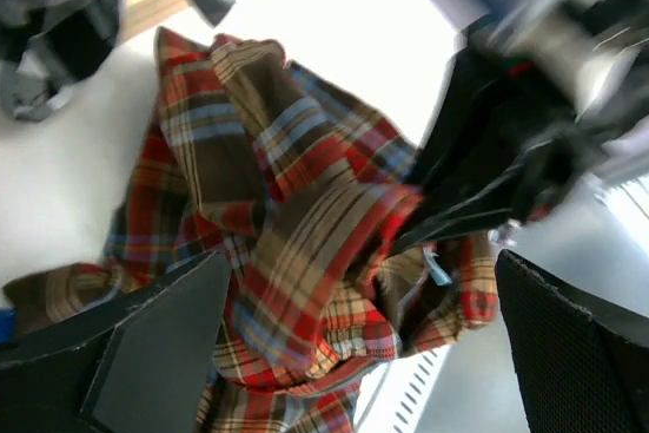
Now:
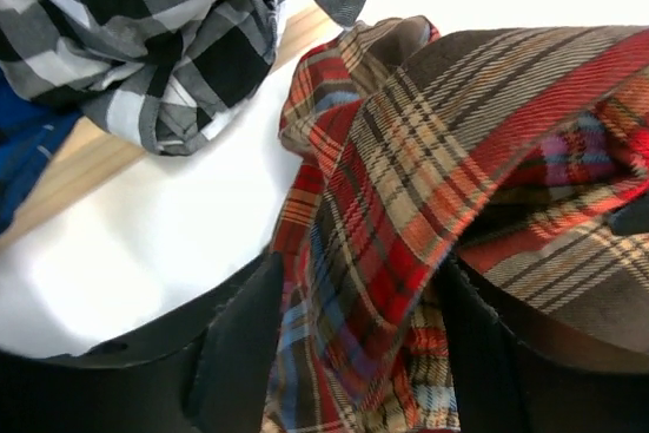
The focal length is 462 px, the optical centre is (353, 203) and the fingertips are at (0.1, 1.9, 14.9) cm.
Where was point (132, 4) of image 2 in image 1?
out of view
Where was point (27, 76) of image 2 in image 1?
out of view
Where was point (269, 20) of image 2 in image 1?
[113, 10]
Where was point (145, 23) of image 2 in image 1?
out of view
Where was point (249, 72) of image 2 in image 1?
[94, 52]
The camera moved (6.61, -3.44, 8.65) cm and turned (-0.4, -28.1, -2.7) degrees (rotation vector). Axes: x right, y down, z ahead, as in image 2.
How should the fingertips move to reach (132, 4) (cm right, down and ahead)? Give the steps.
In image 1: out of view, so can't triangulate
Depth ≈ 18.6 cm
Right of the camera = (x - centre x) · depth / focal length = (132 - 353) · 18.6 / 462 = -8.9 cm
Down from the camera = (y - centre y) · depth / focal length = (4 - 203) · 18.6 / 462 = -8.0 cm
Offset = (right, down, depth) - fingertips = (-8.9, -8.0, 18.6) - (0.1, 1.9, 14.9) = (-9.0, -9.9, 3.7) cm
Is that point where the fingertips would close? no
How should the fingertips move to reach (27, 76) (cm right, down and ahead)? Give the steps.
In image 1: out of view, so can't triangulate
Depth ≈ 28.7 cm
Right of the camera ≈ -20.6 cm
Down from the camera ≈ -8.0 cm
Offset = (right, down, depth) - fingertips = (-20.6, -8.0, 28.7) - (0.1, 1.9, 14.9) = (-20.7, -9.9, 13.8) cm
Is that point where the fingertips would close? no
